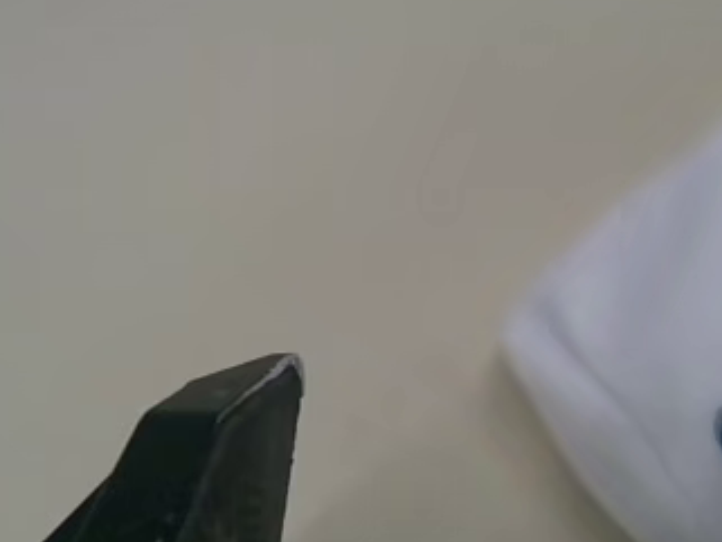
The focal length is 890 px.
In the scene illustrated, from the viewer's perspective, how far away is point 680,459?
5.53 inches

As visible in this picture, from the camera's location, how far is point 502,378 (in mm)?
164

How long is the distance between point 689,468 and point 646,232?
0.199 ft

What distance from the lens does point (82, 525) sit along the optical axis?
6.9 centimetres

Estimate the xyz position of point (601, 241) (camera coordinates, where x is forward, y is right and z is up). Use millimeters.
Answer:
(184, 51, 6)

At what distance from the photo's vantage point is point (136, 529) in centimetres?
6.7

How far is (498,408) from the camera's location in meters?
0.159

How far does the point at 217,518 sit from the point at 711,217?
14.5cm

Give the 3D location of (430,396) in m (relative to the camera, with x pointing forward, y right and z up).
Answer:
(0.164, 0.013, -0.023)

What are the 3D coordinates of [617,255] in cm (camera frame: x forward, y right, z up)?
(18.1, 5.3, 0.3)

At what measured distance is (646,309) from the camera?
169 mm

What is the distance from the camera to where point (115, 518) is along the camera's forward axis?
0.068 m

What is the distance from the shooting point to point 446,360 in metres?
0.170

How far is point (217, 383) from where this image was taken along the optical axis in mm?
89
